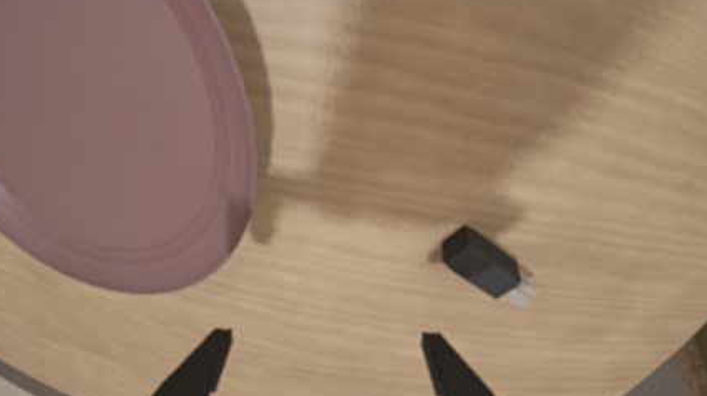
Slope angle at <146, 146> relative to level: 0 deg
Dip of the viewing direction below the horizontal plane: 50 deg
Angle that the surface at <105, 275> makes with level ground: 39 deg
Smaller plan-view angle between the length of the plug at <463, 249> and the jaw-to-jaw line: 35 deg
